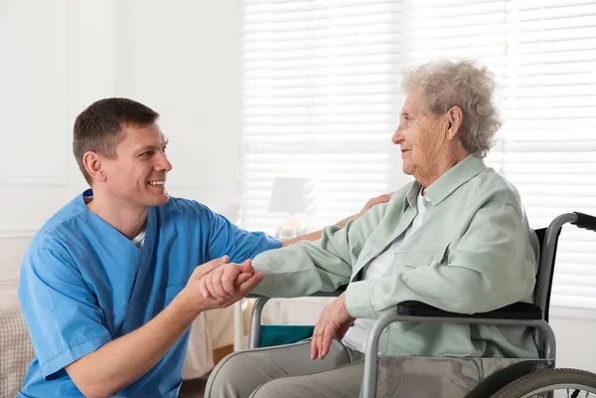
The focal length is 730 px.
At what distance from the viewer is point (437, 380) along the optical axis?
144 centimetres

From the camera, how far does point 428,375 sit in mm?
1437

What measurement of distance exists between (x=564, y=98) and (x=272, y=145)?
1.53 m

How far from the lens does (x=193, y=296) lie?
153 cm

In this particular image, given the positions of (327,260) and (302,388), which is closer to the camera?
(302,388)

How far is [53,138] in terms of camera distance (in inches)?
159

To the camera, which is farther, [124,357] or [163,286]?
[163,286]

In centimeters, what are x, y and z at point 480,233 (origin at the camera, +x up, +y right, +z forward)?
(-7, 37, 148)

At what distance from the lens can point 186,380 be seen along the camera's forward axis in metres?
3.41

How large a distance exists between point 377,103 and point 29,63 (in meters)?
1.92

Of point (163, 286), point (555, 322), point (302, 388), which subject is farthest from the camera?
point (555, 322)

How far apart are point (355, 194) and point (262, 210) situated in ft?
1.85

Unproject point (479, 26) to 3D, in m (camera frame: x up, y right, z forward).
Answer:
(0.83, 0.87, 3.48)

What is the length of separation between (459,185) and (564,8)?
2.01 metres

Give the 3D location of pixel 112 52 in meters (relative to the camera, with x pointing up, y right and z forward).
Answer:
(0.82, -1.03, 4.04)

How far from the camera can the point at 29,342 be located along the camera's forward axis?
255 cm

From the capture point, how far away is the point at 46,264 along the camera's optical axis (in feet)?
5.29

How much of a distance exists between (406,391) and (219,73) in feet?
9.72

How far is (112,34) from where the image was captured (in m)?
4.04

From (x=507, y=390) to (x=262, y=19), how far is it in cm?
300

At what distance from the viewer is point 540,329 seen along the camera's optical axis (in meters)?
1.48

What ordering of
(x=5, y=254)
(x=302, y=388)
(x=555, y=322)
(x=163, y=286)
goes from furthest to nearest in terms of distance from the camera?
(x=5, y=254) → (x=555, y=322) → (x=163, y=286) → (x=302, y=388)

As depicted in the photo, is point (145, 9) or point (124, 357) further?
point (145, 9)
